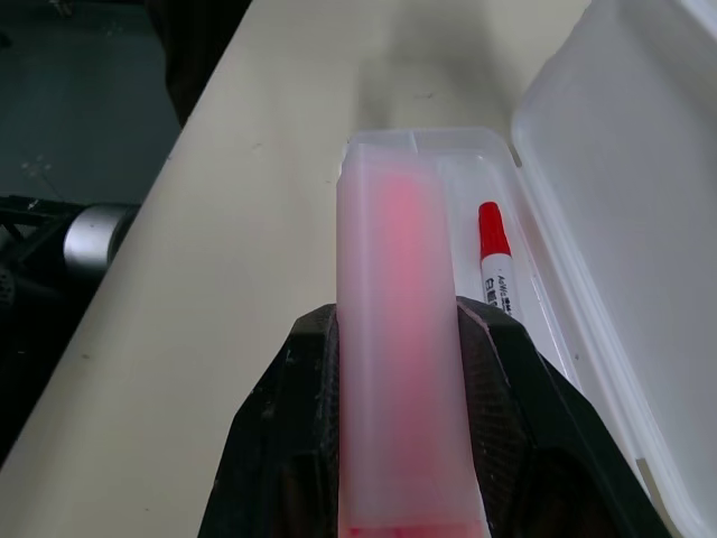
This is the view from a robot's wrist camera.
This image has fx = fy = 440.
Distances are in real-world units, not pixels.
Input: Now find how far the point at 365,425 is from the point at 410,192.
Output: That's roughly 0.052 m.
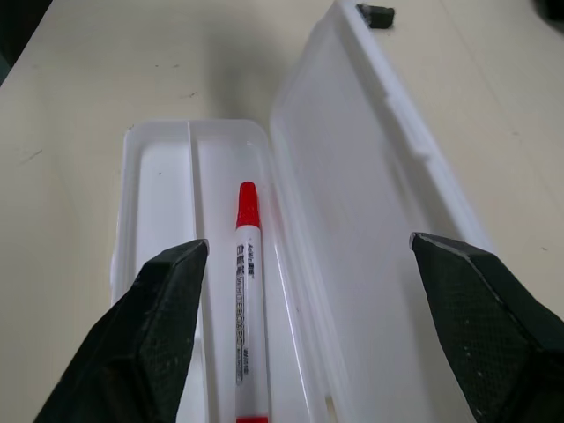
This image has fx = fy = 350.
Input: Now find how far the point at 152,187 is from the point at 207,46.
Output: That's roughly 0.139 m.
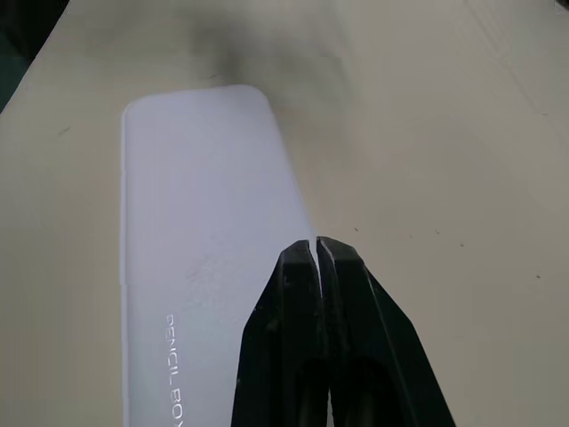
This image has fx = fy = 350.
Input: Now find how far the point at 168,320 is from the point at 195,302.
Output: That's roughly 0.012 m.
